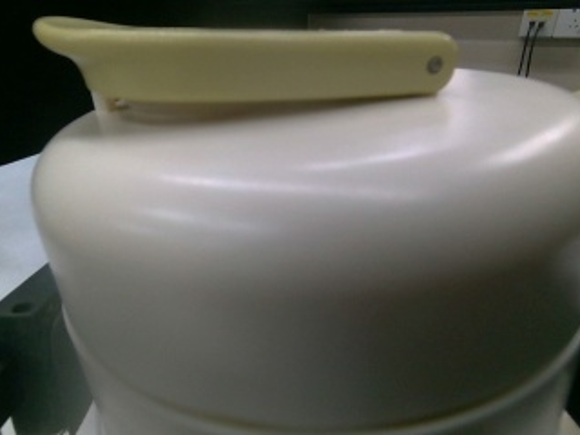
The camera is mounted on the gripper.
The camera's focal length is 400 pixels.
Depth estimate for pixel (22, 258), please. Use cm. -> 27.5
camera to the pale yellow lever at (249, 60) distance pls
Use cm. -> 5.4
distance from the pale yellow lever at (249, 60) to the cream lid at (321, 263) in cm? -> 3.0
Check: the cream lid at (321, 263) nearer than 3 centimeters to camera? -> Nope.
